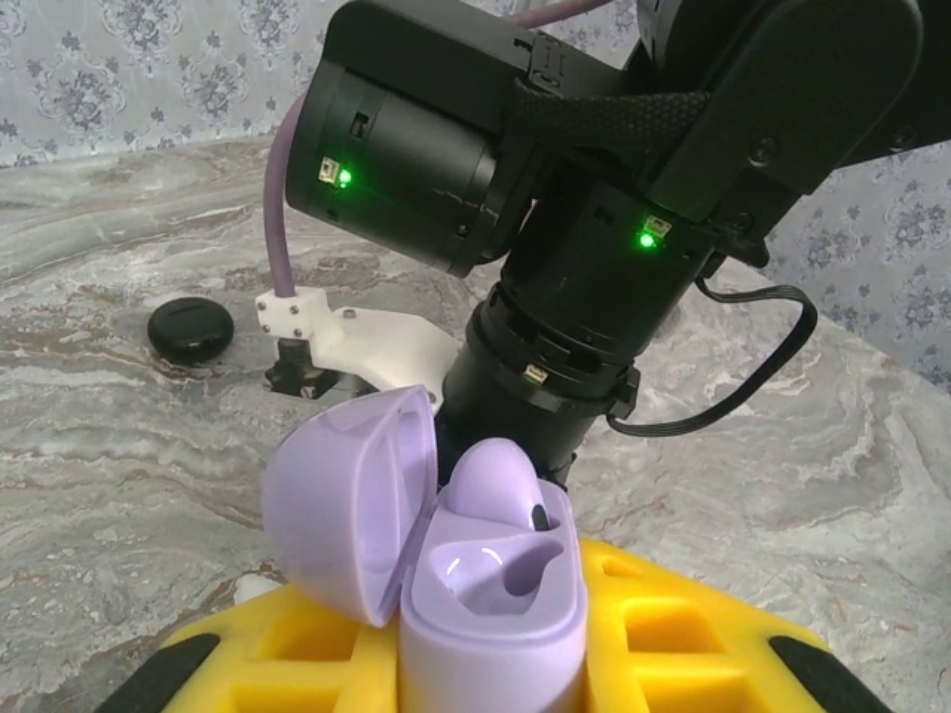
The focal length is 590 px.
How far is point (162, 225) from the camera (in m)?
0.45
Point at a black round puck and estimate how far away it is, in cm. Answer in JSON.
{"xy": [189, 330], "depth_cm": 35.5}
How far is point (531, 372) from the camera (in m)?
0.19
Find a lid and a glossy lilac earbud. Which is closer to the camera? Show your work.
Lid: at (348, 493), depth ~ 5.6 cm
Glossy lilac earbud: at (494, 486), depth ~ 7.8 cm
Depths: 5.6 < 7.8
Closer: lid
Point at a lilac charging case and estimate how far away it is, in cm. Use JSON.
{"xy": [486, 587], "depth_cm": 6.9}
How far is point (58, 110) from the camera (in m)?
0.48
